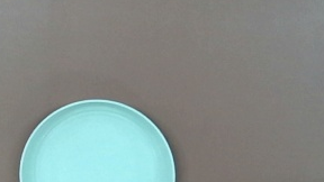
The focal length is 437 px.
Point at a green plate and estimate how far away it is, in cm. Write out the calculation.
Location: (96, 173)
Edges: (19, 175), (175, 175)
Span in the image = 175 − 19 = 156 px
Physical span ≈ 20.0 cm
Distance = focal length × physical span / span in the image = 437 × 20.0 / 156 = 56.0 cm
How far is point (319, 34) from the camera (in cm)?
54.0
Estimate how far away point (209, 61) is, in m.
0.55
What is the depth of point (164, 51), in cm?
54.9
